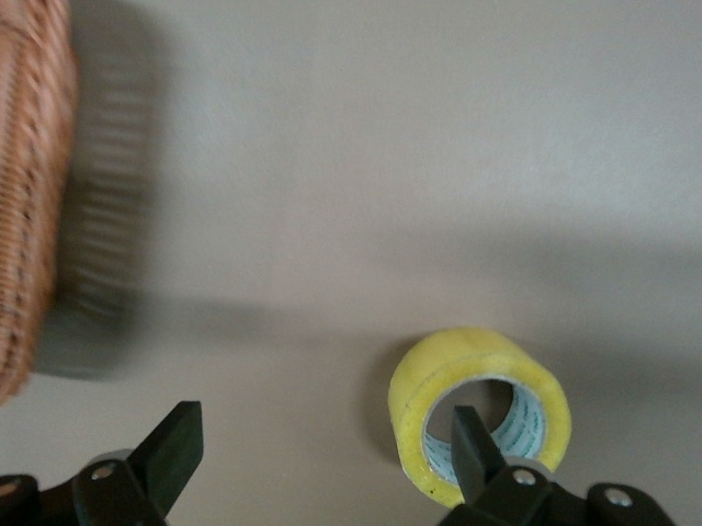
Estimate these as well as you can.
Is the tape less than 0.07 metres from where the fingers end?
No

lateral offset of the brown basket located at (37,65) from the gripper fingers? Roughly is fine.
Roughly 0.14 metres to the left for the brown basket.

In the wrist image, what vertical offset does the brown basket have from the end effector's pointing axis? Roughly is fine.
Go 0.15 metres up.

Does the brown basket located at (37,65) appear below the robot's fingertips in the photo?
No.

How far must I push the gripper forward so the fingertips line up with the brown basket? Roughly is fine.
The brown basket: 0.05 metres.

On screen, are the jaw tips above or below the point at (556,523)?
The jaw tips appear above the point at (556,523) in the picture.

